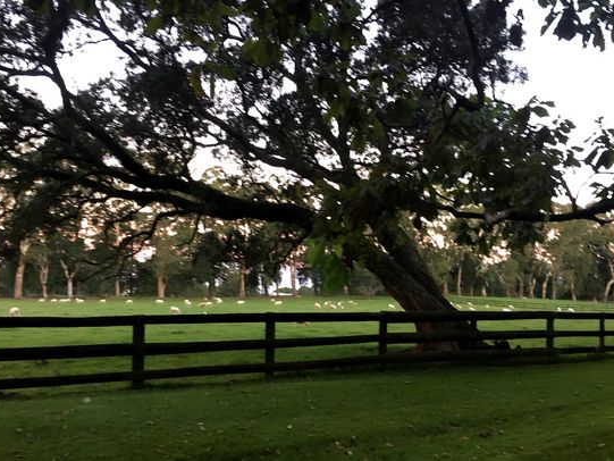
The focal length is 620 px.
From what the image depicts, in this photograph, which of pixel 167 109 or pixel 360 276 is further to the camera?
pixel 360 276

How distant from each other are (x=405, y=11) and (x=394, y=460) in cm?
828

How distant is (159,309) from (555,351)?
86.8 feet

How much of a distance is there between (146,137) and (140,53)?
1655 millimetres

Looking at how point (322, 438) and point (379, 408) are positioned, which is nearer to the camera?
point (322, 438)

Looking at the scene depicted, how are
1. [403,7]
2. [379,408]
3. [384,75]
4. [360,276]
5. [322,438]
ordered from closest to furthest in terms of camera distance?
[384,75]
[322,438]
[379,408]
[403,7]
[360,276]

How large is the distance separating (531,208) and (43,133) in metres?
9.39

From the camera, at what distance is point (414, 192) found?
4185mm

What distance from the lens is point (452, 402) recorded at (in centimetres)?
832

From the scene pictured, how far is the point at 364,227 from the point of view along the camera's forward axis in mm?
4258

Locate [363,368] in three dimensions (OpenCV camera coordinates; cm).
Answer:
(104, 253, 1140)

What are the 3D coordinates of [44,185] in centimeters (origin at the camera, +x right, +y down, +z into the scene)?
(-560, -96, 1315)

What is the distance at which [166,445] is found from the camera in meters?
5.79

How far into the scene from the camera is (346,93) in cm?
448

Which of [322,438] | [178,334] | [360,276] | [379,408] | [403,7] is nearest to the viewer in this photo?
[322,438]

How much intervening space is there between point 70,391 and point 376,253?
21.5ft

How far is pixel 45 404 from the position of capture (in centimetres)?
763

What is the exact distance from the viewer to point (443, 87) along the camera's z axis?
16.2 feet

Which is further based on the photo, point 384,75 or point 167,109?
point 167,109

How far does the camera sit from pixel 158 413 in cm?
704

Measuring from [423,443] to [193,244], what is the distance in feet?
40.3

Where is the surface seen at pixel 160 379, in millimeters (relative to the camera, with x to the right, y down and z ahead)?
(-2360, 2406, 9960)

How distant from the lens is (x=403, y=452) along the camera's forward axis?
19.4 ft
